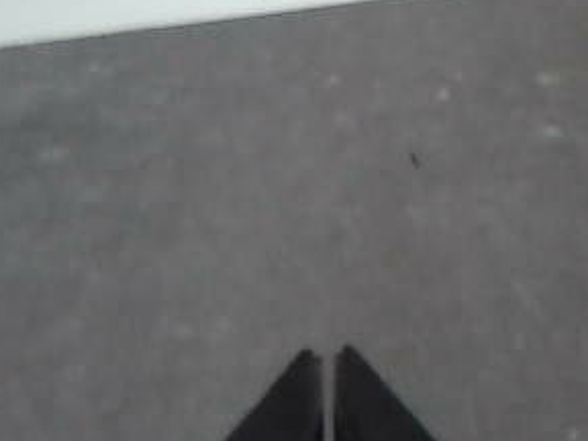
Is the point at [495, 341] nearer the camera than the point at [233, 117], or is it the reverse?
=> the point at [495, 341]
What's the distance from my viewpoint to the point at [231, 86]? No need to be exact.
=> 605 mm
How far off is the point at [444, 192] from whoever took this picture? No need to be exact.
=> 455 mm
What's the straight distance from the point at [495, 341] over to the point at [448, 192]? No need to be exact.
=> 115 mm
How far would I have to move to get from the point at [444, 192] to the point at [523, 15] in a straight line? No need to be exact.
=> 251 mm
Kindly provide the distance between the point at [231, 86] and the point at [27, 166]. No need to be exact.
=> 142 mm
